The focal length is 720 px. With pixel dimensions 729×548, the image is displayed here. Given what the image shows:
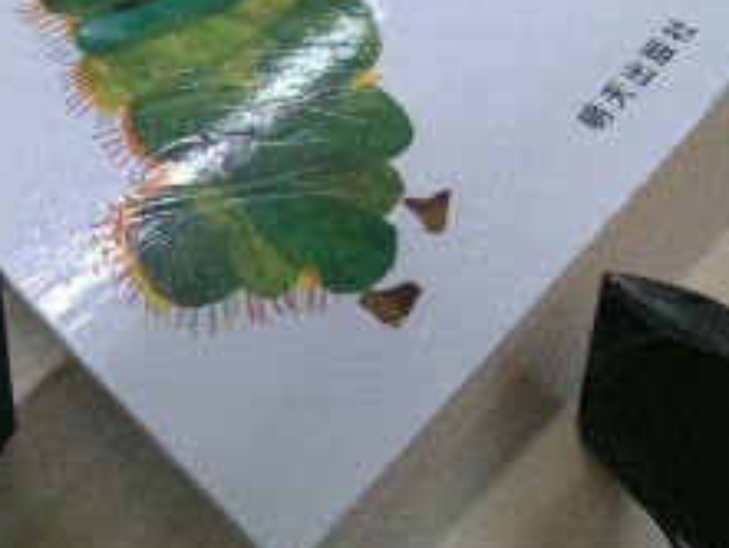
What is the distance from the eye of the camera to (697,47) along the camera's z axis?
102 millimetres

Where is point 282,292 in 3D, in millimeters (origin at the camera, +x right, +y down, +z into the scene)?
(-10, 2, 82)

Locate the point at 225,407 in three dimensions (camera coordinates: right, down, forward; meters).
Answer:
(-0.015, 0.014, 0.076)

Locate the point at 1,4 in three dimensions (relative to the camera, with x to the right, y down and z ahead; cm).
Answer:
(-5.1, -3.8, 9.3)

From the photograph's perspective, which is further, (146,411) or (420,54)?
(420,54)

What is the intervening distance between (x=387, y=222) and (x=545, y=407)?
1.53 inches

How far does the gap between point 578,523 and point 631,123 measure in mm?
52

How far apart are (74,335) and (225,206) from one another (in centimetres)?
2.3

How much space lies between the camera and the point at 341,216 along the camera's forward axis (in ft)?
0.28

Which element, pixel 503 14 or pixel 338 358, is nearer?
pixel 338 358

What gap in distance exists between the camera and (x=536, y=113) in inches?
3.76

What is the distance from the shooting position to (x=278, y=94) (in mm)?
92

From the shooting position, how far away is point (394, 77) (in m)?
0.10

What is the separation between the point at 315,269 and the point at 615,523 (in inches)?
2.10

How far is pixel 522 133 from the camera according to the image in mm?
94

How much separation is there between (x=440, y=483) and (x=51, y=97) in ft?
0.24

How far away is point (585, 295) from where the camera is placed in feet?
0.38

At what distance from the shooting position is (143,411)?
0.244 ft

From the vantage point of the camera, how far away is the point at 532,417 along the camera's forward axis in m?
0.10

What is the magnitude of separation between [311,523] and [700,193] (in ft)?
0.30
